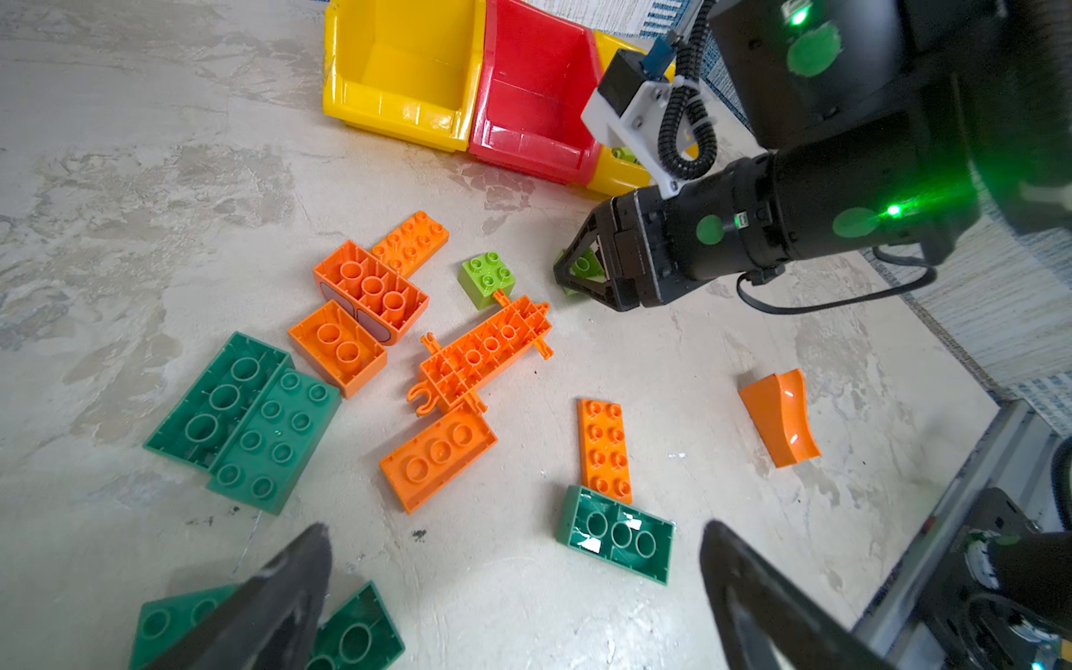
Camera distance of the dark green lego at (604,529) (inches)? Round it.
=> 9
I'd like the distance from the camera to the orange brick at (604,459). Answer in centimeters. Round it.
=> 25
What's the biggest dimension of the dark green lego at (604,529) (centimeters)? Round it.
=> 7
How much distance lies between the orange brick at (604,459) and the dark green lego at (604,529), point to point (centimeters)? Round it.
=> 4
